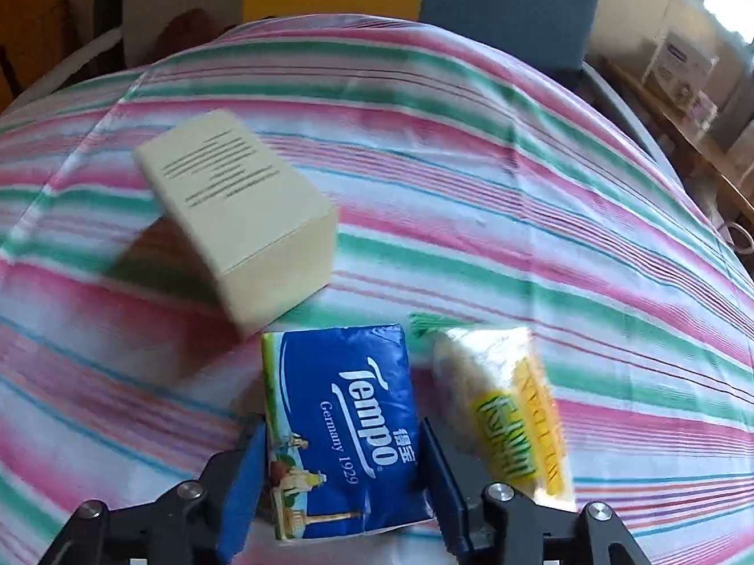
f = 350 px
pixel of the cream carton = column 238, row 218
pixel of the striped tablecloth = column 518, row 207
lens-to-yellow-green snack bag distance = 104 mm
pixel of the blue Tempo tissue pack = column 341, row 423
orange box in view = 0
